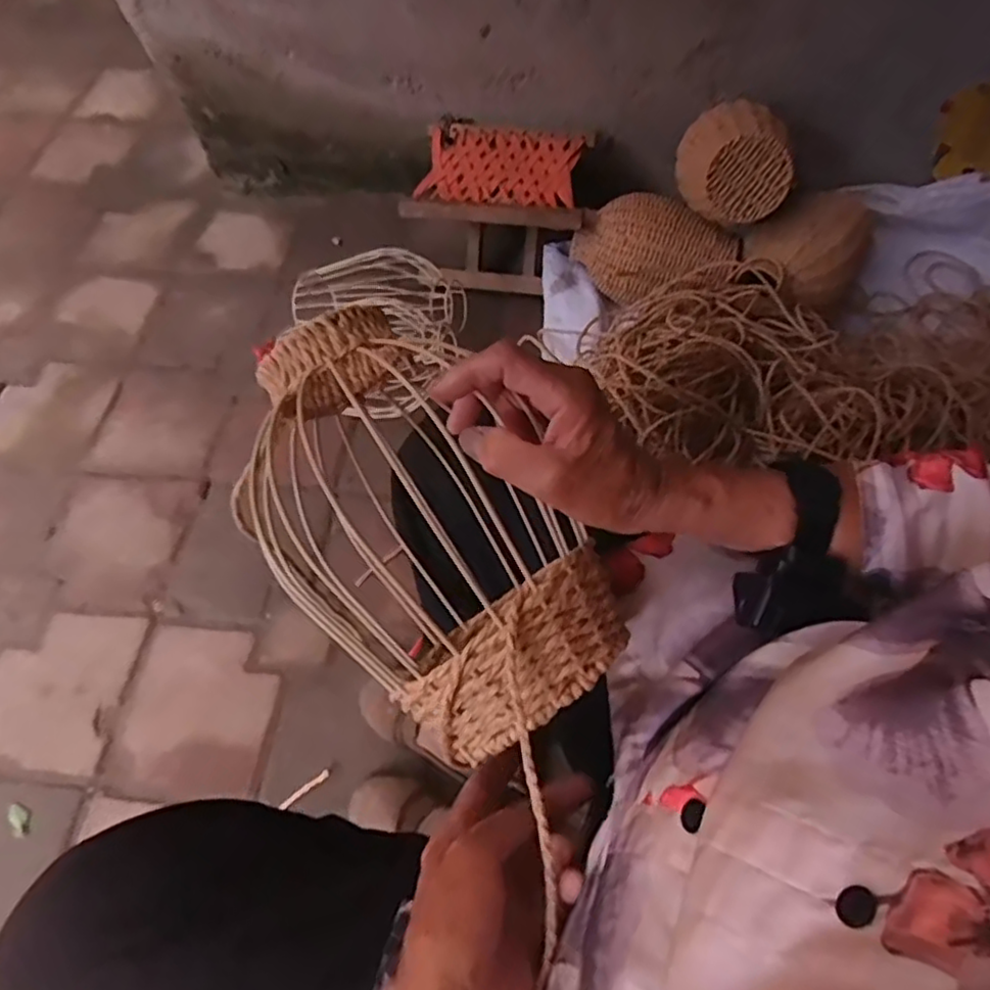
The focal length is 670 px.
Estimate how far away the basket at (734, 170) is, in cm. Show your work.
Endpoints: (735, 99), (734, 227)
Actual size ≈ 19.5 cm
Size in the image = √((735 − 734)² + (227 − 99)²) = 128 px
Depth = focal length × actual size ÷ size in the image = 670 × 19.5 ÷ 128 = 102.1 cm
